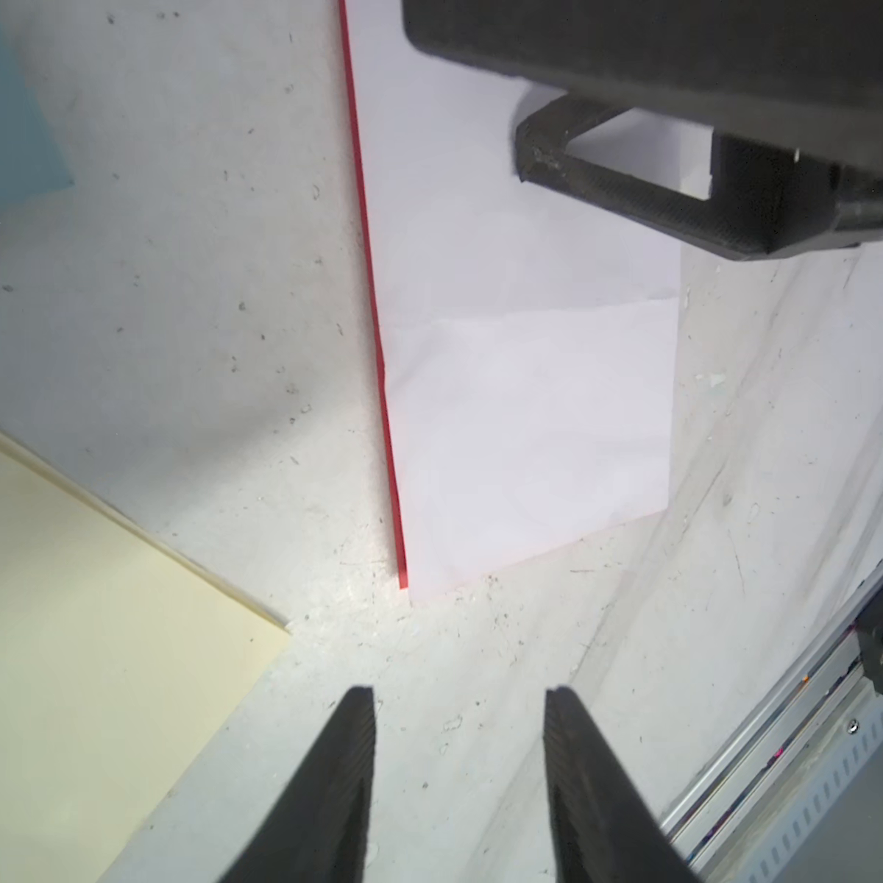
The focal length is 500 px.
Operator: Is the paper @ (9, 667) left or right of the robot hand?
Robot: left
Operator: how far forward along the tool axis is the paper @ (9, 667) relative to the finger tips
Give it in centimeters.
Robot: about 2.7 cm
